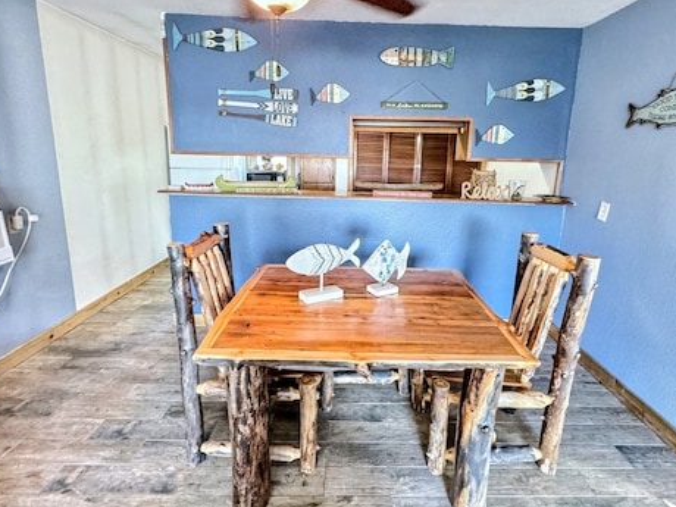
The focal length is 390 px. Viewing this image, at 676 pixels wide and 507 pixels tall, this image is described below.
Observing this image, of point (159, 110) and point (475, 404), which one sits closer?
point (475, 404)

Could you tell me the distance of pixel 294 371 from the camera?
1792 millimetres

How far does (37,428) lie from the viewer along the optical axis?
6.84 ft

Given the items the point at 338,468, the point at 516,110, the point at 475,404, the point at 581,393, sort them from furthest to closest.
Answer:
the point at 516,110 > the point at 581,393 > the point at 338,468 > the point at 475,404

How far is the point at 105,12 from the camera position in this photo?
2.89m

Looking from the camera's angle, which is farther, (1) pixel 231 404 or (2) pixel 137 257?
(2) pixel 137 257

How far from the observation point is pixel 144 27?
3216mm

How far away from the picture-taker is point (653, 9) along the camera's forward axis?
2050mm

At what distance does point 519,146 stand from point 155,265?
3.96m

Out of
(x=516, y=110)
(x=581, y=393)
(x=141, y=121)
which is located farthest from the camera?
(x=141, y=121)

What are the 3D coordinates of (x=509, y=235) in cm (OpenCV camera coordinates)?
(133, -15, 297)

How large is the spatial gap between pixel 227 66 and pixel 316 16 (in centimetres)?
76

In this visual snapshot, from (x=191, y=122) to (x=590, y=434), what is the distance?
10.6ft

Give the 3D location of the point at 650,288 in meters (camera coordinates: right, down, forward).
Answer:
(1.73, 0.19, 2.11)

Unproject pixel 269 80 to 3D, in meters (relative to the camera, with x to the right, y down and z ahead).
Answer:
(-0.50, -1.31, 2.91)

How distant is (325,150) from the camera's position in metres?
3.04

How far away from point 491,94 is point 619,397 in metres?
2.19

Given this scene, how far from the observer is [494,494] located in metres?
1.67

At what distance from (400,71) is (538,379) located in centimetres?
235

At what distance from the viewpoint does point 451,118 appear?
116 inches

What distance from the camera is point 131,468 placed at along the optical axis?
1.83 m

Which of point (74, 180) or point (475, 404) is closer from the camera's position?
point (475, 404)

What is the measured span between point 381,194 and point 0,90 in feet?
8.19
